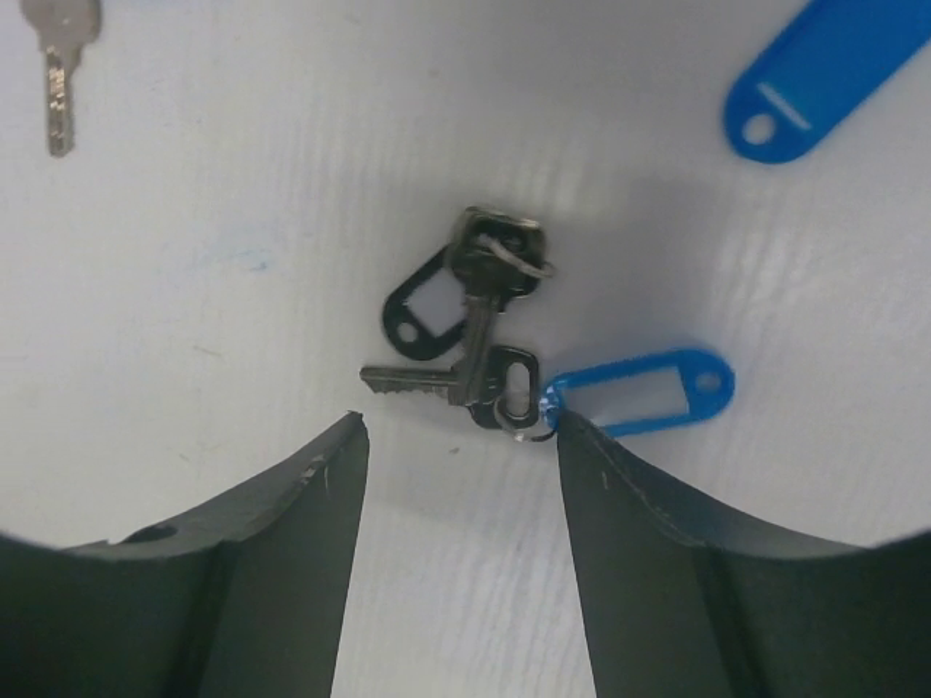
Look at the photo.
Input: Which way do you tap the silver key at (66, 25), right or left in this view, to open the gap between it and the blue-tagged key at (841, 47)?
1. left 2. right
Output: 1
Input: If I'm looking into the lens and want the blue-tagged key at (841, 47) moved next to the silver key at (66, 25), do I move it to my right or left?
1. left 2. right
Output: 2
